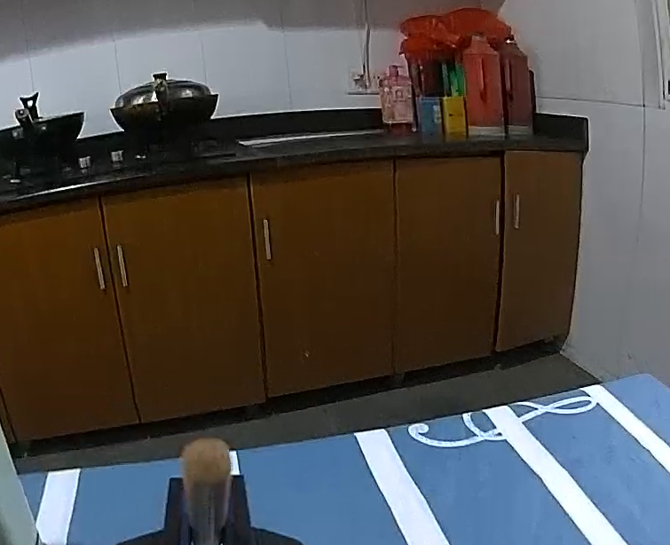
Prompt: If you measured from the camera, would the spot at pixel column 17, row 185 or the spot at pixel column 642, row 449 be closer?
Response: the spot at pixel column 642, row 449

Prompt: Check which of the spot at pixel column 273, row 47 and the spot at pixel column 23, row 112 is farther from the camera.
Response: the spot at pixel column 273, row 47

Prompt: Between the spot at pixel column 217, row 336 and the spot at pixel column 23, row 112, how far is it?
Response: about 0.84 metres

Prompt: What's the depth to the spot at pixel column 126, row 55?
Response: about 1.70 metres

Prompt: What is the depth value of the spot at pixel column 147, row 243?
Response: about 1.35 metres

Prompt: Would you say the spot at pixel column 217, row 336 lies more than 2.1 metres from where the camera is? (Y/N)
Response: N

